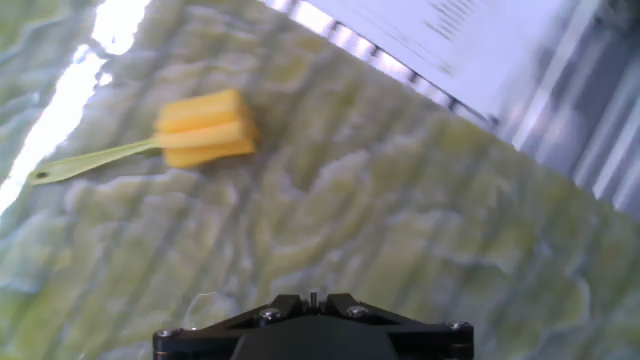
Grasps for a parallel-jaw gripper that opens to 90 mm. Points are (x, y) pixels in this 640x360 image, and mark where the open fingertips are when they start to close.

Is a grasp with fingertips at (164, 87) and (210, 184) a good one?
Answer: Yes

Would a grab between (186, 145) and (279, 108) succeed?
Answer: No

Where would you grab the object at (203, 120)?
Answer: [[198, 87], [219, 172]]

